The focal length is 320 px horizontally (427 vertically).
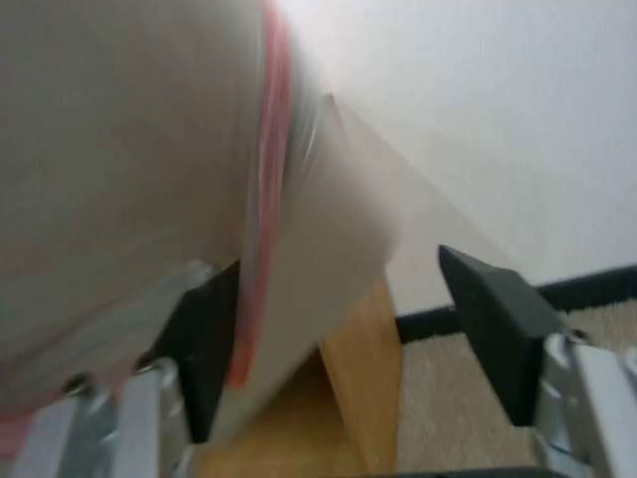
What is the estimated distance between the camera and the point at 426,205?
632mm

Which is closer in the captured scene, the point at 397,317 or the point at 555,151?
the point at 555,151

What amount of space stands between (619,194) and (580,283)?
130 millimetres

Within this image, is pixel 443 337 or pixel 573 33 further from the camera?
pixel 443 337

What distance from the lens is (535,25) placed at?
1.630ft

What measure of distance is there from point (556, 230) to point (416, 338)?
0.312 meters

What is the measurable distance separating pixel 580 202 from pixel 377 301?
372 mm

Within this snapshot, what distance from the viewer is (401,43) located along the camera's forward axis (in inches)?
21.97

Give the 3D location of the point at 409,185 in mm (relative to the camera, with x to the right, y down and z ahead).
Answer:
(175, -80, 630)

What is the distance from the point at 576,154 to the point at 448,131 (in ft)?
0.672

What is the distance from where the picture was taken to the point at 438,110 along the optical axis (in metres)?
0.574

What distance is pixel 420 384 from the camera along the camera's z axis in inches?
24.92

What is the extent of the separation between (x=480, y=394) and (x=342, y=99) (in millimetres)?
472

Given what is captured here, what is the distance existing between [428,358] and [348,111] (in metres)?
0.412

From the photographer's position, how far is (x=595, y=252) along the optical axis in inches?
22.47

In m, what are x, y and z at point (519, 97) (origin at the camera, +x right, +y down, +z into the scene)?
(0.333, -0.178, 0.532)

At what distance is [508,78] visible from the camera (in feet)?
1.732

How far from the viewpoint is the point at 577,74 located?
500 mm

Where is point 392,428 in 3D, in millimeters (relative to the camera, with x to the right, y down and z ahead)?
(126, 243, 554)

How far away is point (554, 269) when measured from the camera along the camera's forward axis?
60.0 cm

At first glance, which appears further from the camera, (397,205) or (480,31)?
(397,205)
